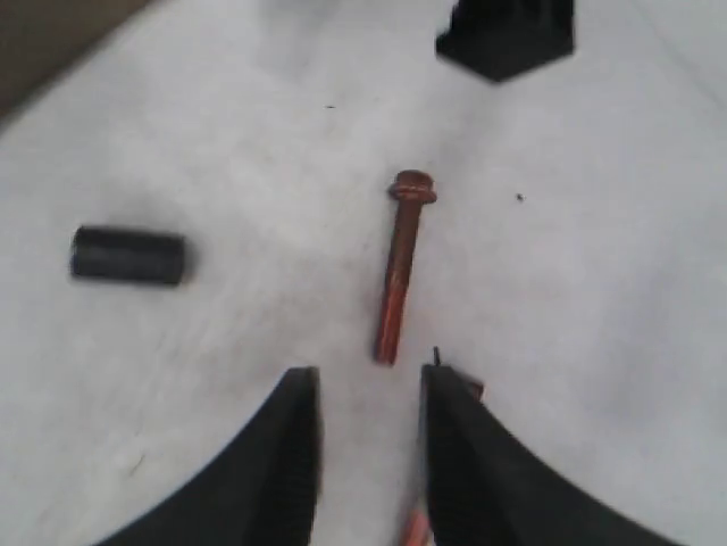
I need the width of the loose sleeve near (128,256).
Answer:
1.8 centimeters, roughly.
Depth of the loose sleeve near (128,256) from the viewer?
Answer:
I'd estimate 19.0 centimeters.
